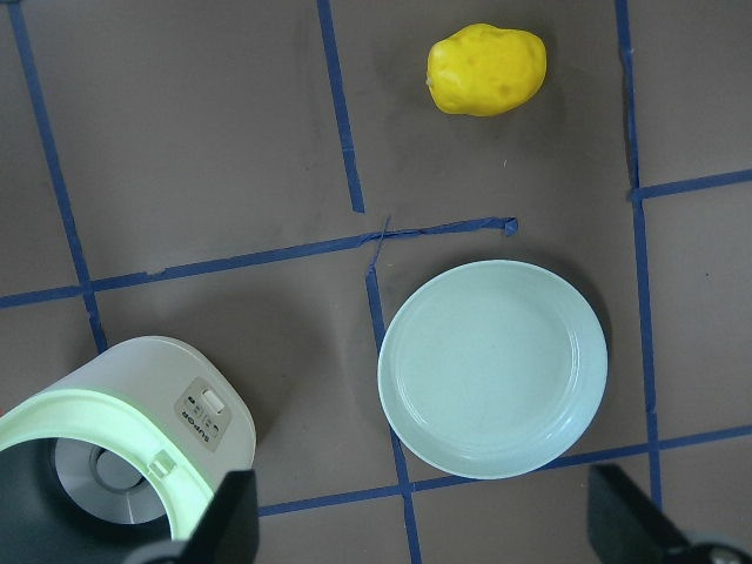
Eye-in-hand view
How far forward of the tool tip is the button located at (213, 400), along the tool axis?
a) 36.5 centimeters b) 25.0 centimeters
b
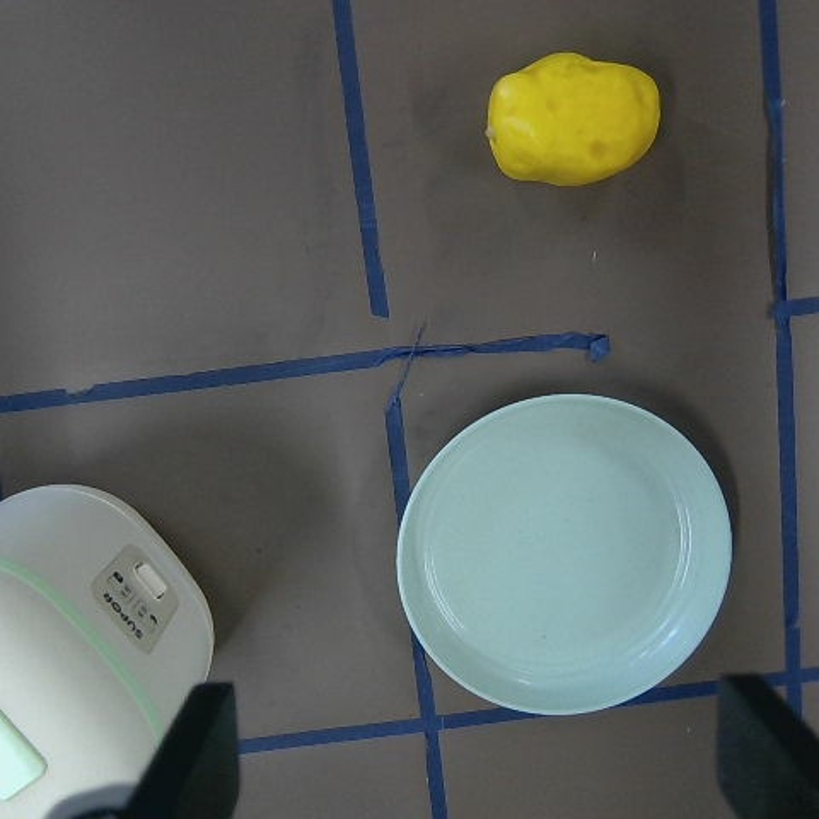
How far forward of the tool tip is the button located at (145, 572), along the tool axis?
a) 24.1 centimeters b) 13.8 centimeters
a
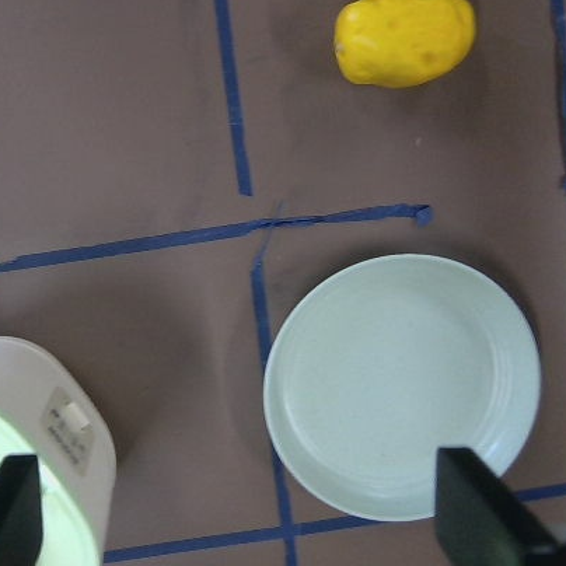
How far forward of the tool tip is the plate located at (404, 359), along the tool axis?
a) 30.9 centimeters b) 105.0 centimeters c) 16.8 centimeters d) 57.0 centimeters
a
